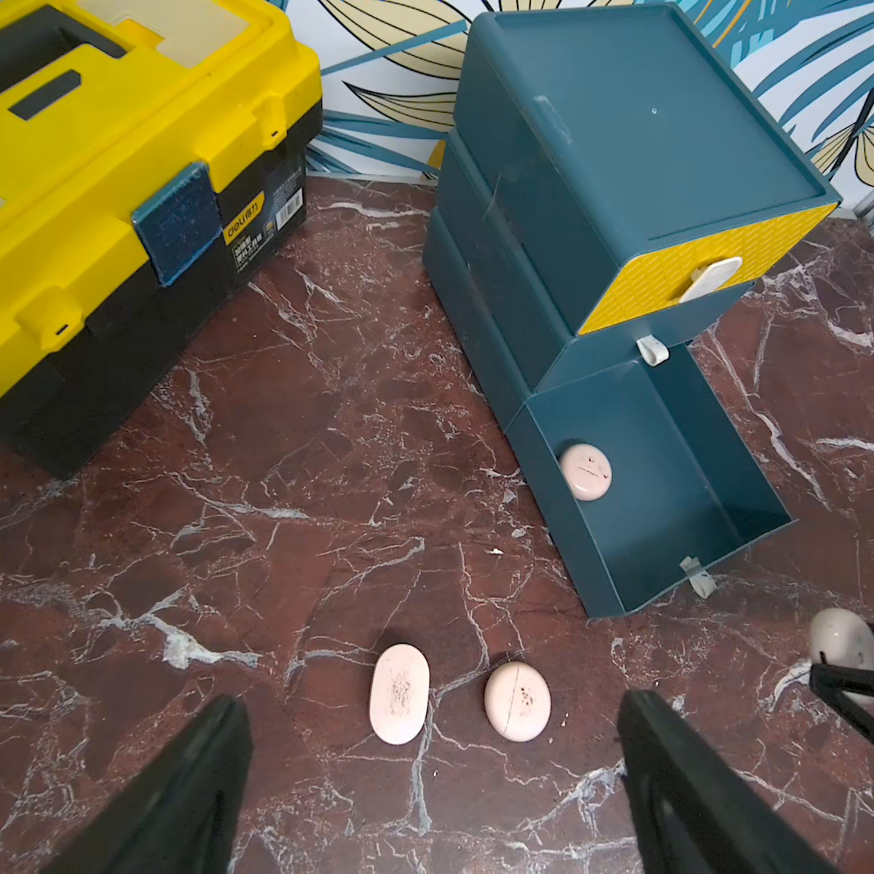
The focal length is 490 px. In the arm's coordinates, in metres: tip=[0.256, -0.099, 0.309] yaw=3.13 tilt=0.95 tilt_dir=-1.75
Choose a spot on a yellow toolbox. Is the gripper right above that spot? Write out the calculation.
Yellow toolbox: pixel (43, 180)
Spot straight below the gripper: (342, 697)
Gap right in the picture ≈ -0.193 m
Gap up in the picture ≈ 0.240 m
Picture right, in the arm's axes = (cos(yaw), sin(yaw)) = (cos(3.13), sin(3.13)) = (-1.000, 0.012)
Picture up, in the arm's axes = (-sin(yaw), cos(yaw)) = (-0.012, -1.000)
Move = gap right × picture right + gap up × picture up = -0.193 × (-1.000, 0.012) + 0.240 × (-0.012, -1.000) = (0.190, -0.242) m
New position = tip + move = (0.256, -0.099) + (0.190, -0.242) = (0.446, -0.341) m
Length of the move = √(0.190² + (-0.242)²) = 0.308 m
Lined up (within 0.02 m)? 0.308 ≥ 0.02, so no
